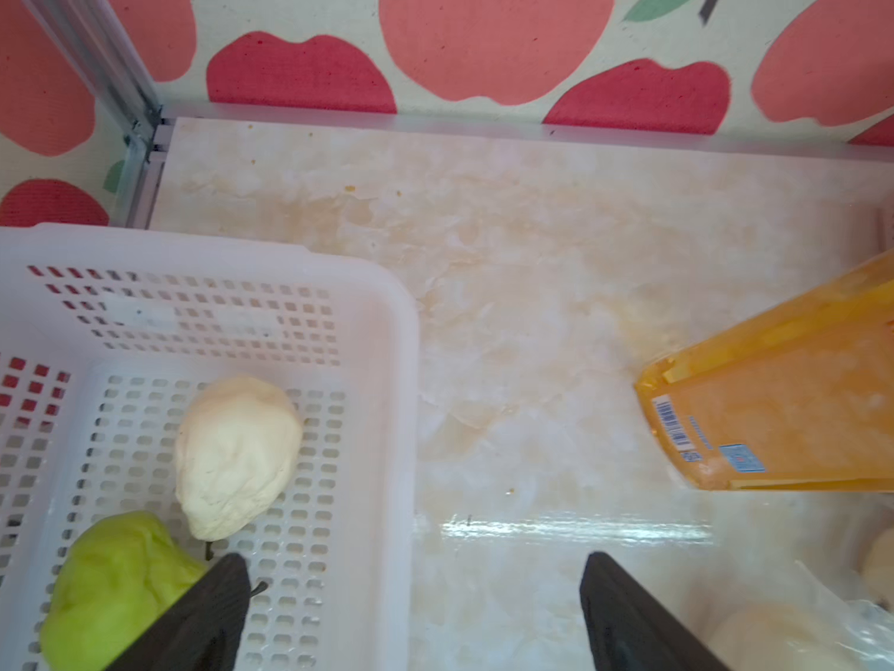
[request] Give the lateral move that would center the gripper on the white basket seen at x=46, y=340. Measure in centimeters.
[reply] The TCP must translate sideways to align with the white basket seen at x=46, y=340, by 23.3 cm to the left.
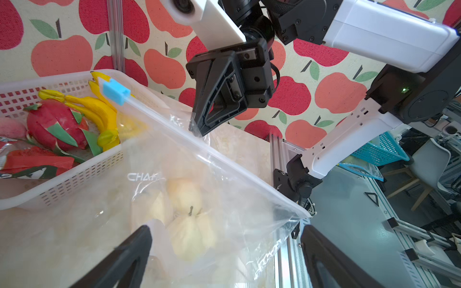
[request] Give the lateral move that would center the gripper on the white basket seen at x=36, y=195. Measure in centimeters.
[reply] The TCP must translate sideways to align with the white basket seen at x=36, y=195, by 27.2 cm to the left.
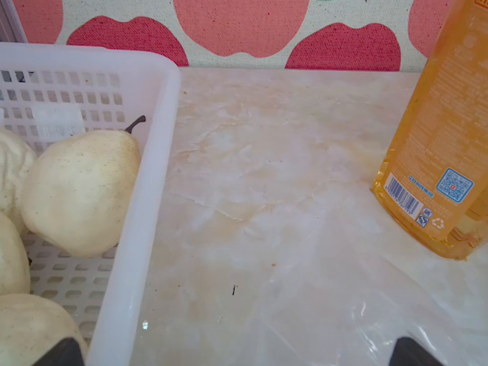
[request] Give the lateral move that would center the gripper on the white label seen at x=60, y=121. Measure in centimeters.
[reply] The TCP must translate sideways to align with the white label seen at x=60, y=121, by 14.6 cm to the left.
